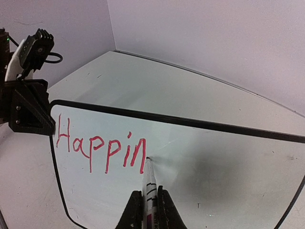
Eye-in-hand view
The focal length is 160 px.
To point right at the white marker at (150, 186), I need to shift 0.1 cm left and 0.1 cm up.
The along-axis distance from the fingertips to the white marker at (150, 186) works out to 0.8 cm.
